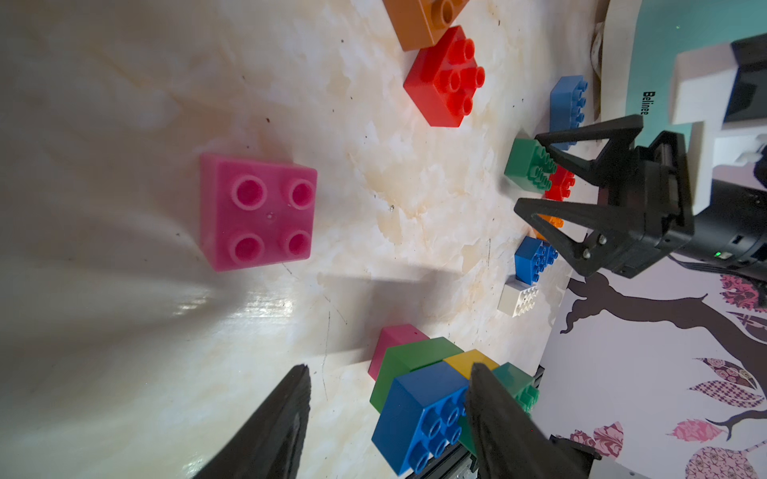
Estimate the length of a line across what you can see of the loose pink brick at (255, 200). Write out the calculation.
Real size ≈ 2.9 cm
Endpoints: (250, 267), (259, 161)
Apparent size = √((259 - 250)² + (267 - 161)²) = 106 px
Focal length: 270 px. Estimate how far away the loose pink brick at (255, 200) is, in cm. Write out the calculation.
Distance = focal length · real size / apparent size = 270 · 2.9 / 106 = 7.4 cm
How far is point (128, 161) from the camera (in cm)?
7.3
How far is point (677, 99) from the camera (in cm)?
17.7
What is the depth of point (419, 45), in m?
0.119
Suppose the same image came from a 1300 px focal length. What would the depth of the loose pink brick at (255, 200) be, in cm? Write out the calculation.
Distance = focal length · real size / apparent size = 1300 · 2.9 / 106 = 35.6 cm
